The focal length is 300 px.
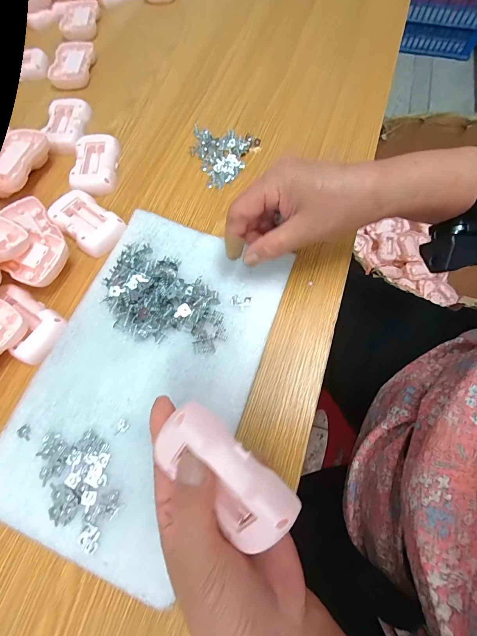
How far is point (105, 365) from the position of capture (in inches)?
10.99

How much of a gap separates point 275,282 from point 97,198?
0.787ft

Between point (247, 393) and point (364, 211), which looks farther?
point (247, 393)

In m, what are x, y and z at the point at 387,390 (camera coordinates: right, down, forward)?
(0.175, 0.085, 0.358)

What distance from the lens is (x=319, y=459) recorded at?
949 mm

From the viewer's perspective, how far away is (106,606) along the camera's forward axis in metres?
0.223

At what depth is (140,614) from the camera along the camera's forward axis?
22.1 centimetres

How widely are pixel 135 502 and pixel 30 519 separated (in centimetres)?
8.2

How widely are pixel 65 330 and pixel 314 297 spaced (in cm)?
24.6

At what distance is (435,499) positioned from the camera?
222 millimetres

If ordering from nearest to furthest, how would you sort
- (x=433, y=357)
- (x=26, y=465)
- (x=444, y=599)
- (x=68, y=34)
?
(x=444, y=599)
(x=26, y=465)
(x=433, y=357)
(x=68, y=34)

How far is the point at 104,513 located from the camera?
0.765ft

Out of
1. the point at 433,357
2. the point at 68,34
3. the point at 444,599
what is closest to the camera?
the point at 444,599

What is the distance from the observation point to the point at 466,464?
0.716ft

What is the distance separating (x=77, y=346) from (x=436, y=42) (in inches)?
88.12

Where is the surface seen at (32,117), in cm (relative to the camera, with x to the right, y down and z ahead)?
(-31.1, -30.3, 46.0)

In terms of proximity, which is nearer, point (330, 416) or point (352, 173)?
point (352, 173)

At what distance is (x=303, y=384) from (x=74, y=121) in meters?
0.435

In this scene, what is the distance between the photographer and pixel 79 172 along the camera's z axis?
14.21 inches

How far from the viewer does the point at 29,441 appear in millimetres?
257

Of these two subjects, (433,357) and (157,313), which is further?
(433,357)

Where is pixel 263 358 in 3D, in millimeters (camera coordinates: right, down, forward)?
(23, 38, 283)

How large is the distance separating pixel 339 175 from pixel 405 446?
0.828ft
